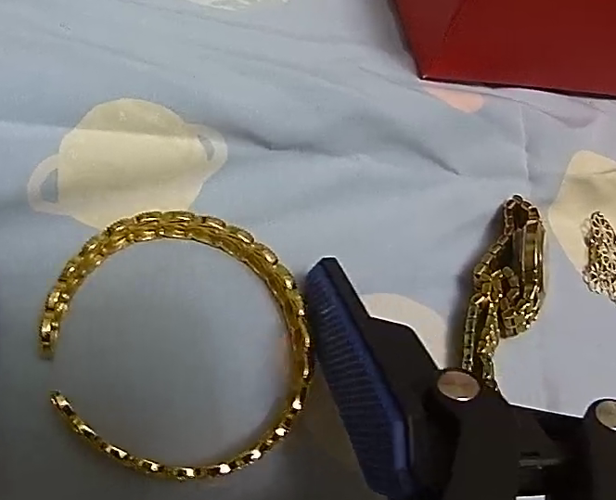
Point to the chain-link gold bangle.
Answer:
(179, 342)

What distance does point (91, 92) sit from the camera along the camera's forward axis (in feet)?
0.440

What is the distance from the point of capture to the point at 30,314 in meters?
0.109

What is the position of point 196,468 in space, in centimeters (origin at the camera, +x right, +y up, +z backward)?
(-1.9, -4.4, -10.7)

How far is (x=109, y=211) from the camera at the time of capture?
0.122m

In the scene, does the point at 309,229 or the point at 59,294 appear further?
the point at 309,229

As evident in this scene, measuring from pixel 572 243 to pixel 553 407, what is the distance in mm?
47

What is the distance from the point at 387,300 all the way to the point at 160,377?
54 millimetres

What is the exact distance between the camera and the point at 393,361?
0.306 feet

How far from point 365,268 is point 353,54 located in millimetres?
68

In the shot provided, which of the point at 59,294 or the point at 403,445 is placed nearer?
the point at 403,445

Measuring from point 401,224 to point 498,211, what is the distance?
3.1 centimetres

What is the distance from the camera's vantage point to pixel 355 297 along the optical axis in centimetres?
10.9

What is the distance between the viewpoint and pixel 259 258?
127 millimetres

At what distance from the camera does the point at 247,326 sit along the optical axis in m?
0.122

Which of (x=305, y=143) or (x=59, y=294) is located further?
(x=305, y=143)

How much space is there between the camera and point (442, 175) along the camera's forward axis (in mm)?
152

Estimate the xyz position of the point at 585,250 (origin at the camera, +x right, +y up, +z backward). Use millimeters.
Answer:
(82, -4, -156)
